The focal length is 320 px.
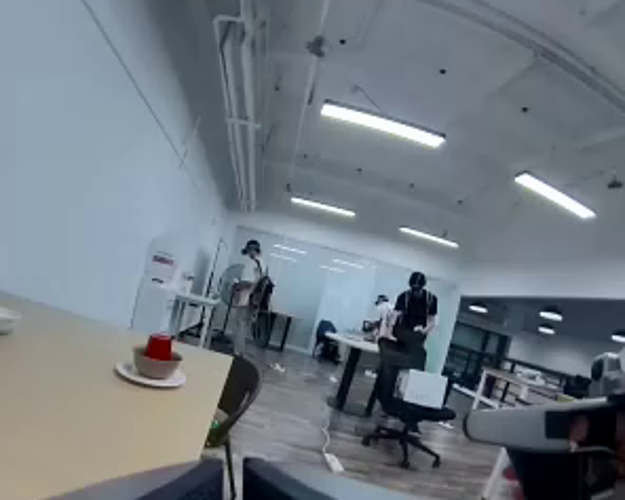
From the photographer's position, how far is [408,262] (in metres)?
5.858

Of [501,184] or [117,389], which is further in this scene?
[501,184]

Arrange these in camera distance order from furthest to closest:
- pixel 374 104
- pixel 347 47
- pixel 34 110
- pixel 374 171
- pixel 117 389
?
pixel 374 171 → pixel 374 104 → pixel 347 47 → pixel 34 110 → pixel 117 389

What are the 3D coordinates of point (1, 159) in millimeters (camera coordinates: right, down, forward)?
(-1128, -409, 841)

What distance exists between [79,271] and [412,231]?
543.4 cm

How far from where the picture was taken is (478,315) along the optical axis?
18.465ft

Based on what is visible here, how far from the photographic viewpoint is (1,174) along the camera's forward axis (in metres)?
0.854

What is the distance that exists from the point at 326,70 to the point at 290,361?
13.474ft

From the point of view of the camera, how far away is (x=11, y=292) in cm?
97.7

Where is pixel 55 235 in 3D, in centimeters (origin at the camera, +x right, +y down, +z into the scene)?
(-126.2, -12.3, 127.4)

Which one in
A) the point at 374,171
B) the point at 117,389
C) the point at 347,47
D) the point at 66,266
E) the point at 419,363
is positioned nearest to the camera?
the point at 117,389

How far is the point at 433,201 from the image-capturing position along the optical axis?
617.4cm

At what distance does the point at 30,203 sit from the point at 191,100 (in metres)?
2.286

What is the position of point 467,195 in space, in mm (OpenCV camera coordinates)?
(2745, -1001, 5713)

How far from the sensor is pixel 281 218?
5.688 m

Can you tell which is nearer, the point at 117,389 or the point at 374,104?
the point at 117,389

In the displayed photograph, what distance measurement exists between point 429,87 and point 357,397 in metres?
3.730

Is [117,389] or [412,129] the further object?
[412,129]

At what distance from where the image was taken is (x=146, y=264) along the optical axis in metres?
2.683

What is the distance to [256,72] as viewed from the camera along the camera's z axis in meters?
2.775

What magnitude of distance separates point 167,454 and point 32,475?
175 millimetres

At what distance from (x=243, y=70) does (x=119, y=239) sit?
1.733 metres

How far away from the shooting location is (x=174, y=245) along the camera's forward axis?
2.844m
